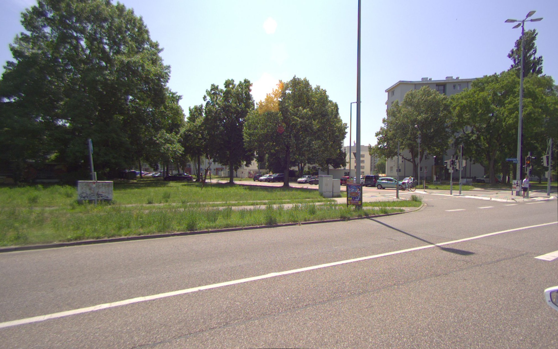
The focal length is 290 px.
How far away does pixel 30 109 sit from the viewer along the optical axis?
88.0ft

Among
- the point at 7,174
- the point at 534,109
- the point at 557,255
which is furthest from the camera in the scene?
the point at 534,109

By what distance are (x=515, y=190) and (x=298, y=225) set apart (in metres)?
24.7

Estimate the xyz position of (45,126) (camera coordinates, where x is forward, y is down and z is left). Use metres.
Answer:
(27.91, -4.69, 22.97)

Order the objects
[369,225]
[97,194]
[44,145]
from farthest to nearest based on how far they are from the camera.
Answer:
[44,145] > [97,194] > [369,225]

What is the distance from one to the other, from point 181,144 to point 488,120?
49.7m

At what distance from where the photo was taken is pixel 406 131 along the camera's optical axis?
54886 millimetres

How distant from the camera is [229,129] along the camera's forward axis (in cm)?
3666

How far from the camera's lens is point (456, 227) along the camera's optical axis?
27.4 feet

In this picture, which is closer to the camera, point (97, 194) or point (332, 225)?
point (332, 225)

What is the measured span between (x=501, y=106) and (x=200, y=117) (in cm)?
4757

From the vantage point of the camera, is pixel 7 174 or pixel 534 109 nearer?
pixel 7 174

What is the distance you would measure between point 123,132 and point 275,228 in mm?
32084

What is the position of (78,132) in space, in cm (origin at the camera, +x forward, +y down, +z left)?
(2720, -407, 1926)

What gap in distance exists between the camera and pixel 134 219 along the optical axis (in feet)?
26.0

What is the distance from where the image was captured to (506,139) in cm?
4737

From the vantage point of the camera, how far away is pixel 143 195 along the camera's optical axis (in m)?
18.1

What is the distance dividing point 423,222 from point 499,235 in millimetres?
2213

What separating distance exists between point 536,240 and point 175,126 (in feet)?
172

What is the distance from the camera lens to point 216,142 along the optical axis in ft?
117

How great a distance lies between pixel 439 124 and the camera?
188 feet

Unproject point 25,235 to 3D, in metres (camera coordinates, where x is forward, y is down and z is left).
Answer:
(6.40, 1.26, 5.72)
